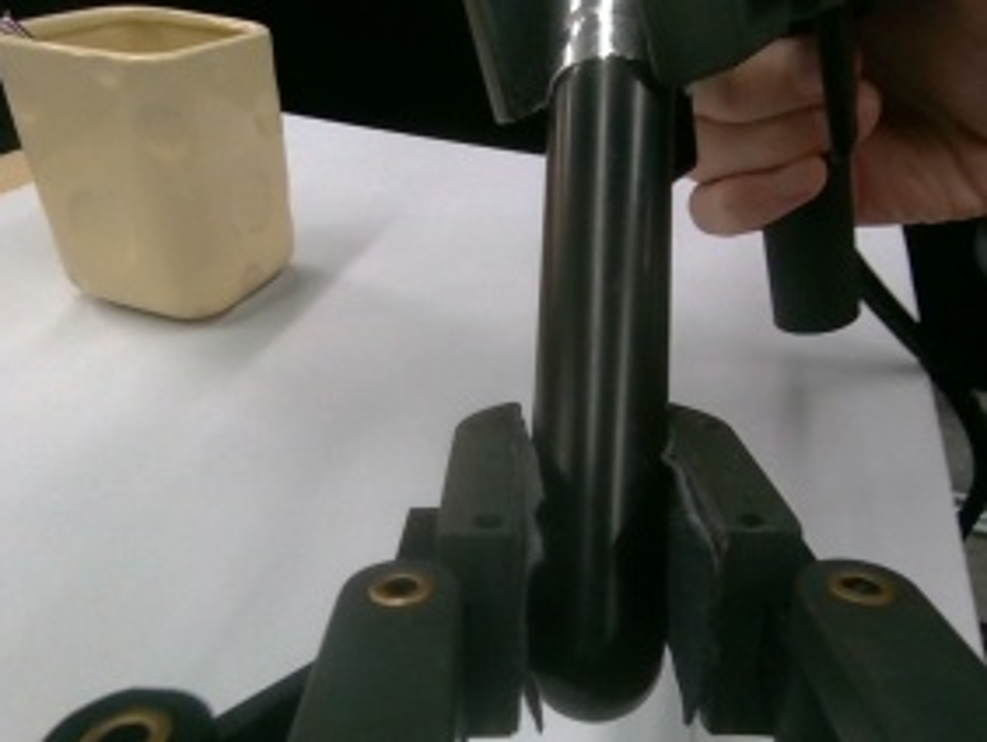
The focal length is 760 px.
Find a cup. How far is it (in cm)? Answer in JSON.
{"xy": [141, 85], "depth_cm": 26.5}
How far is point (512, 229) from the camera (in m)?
0.431
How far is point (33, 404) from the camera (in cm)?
27.8
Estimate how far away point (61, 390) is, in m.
0.285
